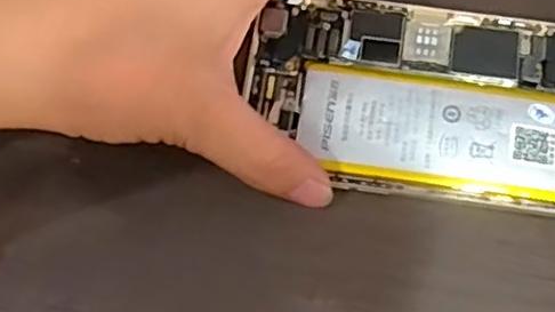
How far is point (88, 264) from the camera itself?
0.719 feet

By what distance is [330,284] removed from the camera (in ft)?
0.699

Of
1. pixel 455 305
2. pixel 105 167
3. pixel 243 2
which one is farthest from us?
pixel 105 167

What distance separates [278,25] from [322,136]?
0.043 m

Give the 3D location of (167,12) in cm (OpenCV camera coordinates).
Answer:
(-2.6, -3.5, 16.6)

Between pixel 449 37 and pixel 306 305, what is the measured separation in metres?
0.102

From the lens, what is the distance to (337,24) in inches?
9.22

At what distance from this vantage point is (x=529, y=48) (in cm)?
22.6

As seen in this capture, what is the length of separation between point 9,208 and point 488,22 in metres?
0.170

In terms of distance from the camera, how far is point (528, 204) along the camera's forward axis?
0.214 meters

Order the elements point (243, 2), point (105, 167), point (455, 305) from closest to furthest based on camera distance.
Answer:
1. point (243, 2)
2. point (455, 305)
3. point (105, 167)

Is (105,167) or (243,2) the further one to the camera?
(105,167)

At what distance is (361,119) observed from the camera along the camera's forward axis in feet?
0.735

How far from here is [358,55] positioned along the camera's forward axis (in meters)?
0.231

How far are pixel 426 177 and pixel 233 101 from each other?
70mm

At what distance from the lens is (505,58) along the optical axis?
0.226 m

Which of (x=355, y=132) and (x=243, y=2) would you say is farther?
(x=355, y=132)

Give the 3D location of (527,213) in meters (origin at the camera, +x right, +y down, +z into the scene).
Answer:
(0.080, 0.018, 0.213)

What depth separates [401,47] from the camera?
0.229 metres

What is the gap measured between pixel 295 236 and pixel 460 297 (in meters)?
0.055

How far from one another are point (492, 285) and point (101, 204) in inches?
4.97

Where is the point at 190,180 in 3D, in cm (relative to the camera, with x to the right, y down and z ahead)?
(-2.8, 0.8, 22.5)

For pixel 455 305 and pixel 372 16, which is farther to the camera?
pixel 372 16
